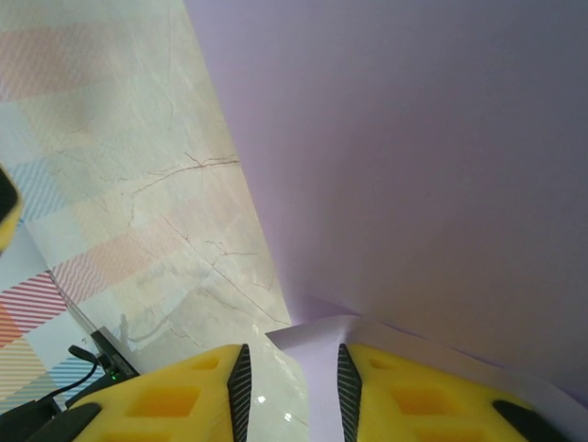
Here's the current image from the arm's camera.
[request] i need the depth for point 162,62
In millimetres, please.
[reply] It's 94 millimetres away.
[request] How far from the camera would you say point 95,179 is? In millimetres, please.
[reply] That's 180 millimetres.
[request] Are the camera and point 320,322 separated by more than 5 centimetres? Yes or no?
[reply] yes
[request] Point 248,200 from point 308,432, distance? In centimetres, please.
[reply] Looks like 9.1 centimetres.
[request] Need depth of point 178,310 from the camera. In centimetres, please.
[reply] About 18.2 centimetres from the camera.
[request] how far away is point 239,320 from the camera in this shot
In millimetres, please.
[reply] Around 134 millimetres.
